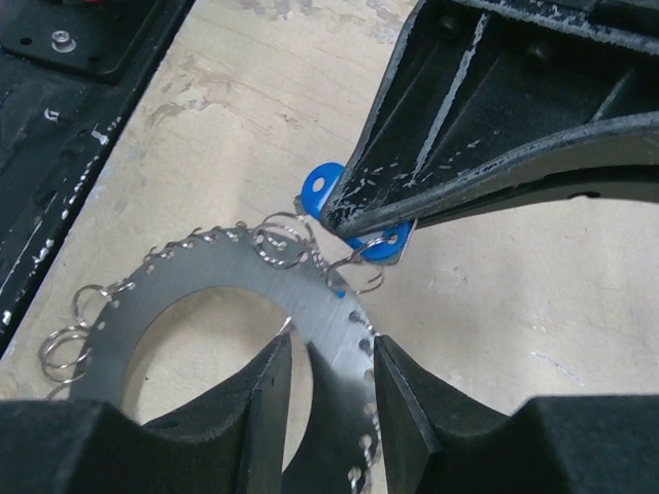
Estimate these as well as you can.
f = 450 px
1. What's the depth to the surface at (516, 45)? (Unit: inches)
4.8
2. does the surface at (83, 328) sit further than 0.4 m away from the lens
no
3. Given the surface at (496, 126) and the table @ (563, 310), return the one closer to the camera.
surface at (496, 126)
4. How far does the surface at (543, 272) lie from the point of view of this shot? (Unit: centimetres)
26.7
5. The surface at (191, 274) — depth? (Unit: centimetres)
20.3
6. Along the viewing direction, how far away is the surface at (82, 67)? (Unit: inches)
10.7
